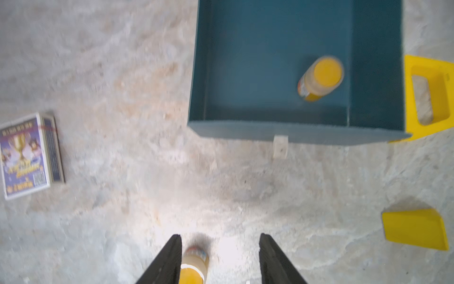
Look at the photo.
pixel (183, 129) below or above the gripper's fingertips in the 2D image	above
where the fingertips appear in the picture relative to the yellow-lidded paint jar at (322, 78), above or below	below
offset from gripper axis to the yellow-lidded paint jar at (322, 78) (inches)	right: 4.1 / up: 3.0
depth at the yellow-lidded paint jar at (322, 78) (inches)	6.4
